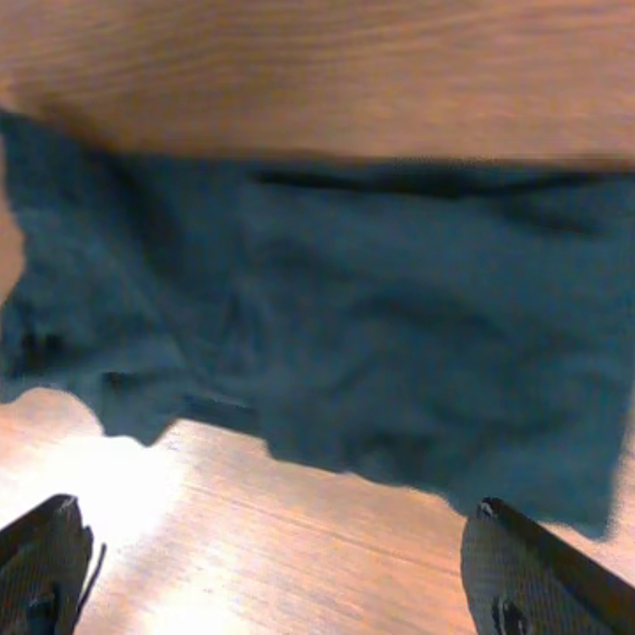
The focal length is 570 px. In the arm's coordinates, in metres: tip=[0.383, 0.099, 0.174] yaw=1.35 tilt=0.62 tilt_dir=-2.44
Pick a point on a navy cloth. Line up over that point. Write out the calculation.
Navy cloth: pixel (371, 311)
Where the gripper would land: (472, 378)
Gap right in the image: about -0.044 m
Gap up in the image: about 0.027 m
Image right, in the arm's axes = (cos(yaw), sin(yaw)) = (cos(1.35), sin(1.35)) = (0.219, 0.976)
Image up, in the arm's axes = (-sin(yaw), cos(yaw)) = (-0.976, 0.219)
Move = gap right * image right + gap up * image up = -0.044 * (0.219, 0.976) + 0.027 * (-0.976, 0.219) = (-0.036, -0.037) m
Target = tip + move = (0.383, 0.099) + (-0.036, -0.037) = (0.347, 0.062) m
Distance to move = sqrt((-0.036)^2 + (-0.037)^2) = 0.052 m
Lined up to begin with (within 0.02 m)? 0.052 >= 0.02, so no
